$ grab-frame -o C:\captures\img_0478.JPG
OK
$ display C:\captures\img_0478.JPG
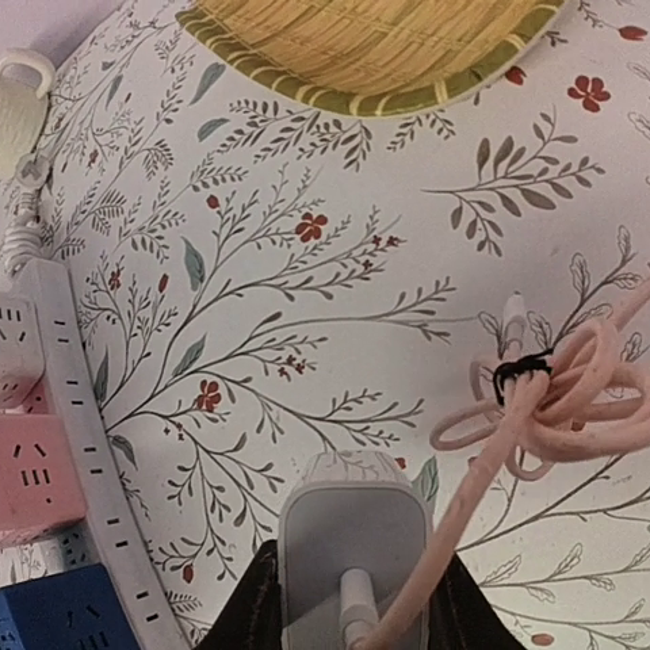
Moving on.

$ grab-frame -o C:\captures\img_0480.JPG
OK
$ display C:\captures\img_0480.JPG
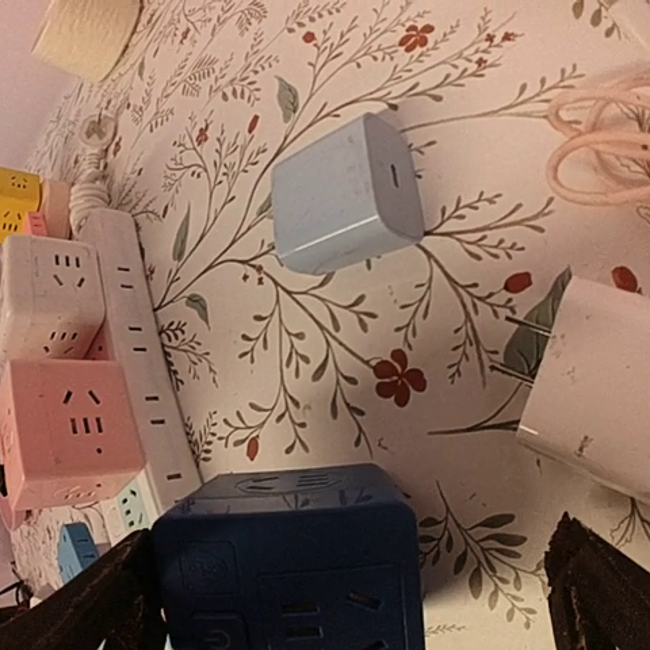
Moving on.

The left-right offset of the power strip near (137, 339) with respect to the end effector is 0.115 m to the left.
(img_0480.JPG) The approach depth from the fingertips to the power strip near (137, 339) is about 0.143 m.
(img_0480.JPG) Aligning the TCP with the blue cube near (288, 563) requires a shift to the left.
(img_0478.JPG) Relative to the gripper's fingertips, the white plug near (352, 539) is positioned 0.001 m to the left, 0.021 m up and 0.011 m back.
